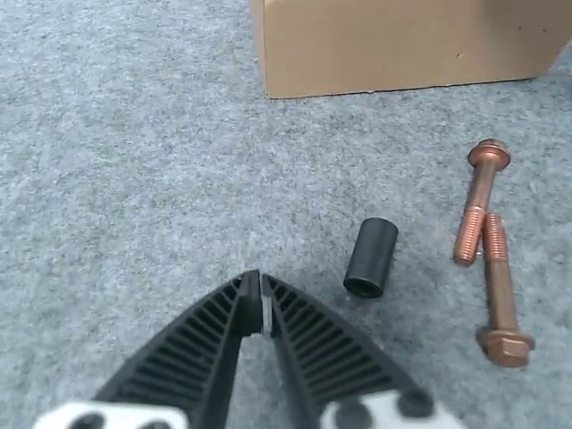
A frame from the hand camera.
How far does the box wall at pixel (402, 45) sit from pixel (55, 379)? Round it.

Close to 0.24 m.

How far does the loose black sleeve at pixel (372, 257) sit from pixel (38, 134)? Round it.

Close to 0.20 m.

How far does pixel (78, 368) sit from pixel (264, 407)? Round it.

Close to 0.08 m.

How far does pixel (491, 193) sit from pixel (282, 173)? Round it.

Close to 0.11 m.

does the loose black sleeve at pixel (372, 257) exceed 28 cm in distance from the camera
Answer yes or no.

No.

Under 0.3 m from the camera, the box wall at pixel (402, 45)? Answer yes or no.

Yes.

